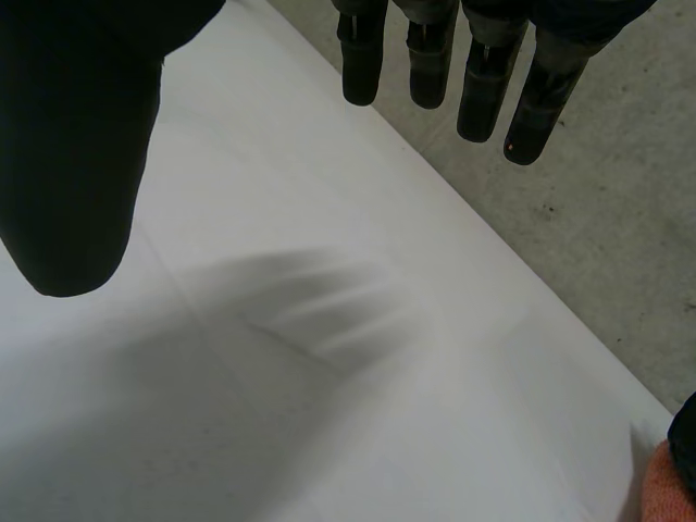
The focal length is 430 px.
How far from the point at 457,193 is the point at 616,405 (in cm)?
36.1

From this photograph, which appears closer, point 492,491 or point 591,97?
point 492,491

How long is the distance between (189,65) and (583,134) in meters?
0.494

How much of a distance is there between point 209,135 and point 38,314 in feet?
0.614

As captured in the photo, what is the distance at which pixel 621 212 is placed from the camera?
55.1 cm

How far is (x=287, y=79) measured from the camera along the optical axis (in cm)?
51.7

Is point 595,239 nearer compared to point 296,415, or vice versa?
point 296,415

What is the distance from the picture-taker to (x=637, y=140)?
534 mm

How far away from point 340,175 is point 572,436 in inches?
11.10

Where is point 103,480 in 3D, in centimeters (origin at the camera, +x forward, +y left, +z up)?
(12.1, 6.9, -6.4)

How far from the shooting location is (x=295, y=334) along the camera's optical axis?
0.695ft

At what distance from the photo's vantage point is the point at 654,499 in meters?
0.269

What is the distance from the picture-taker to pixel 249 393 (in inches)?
6.77

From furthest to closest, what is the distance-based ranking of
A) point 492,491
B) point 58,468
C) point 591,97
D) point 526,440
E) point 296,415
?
point 591,97 > point 526,440 > point 492,491 > point 296,415 > point 58,468

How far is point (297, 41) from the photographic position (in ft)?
2.407

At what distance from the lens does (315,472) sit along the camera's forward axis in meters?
0.164

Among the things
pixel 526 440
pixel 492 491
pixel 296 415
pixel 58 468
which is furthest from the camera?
pixel 526 440

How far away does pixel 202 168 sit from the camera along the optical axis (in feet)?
0.869

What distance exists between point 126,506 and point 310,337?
110 millimetres

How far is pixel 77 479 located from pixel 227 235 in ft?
0.452

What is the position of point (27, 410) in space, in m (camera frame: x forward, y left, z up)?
(0.122, 0.091, -0.044)

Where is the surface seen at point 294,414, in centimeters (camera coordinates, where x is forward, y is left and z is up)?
(17.7, 2.1, -6.5)
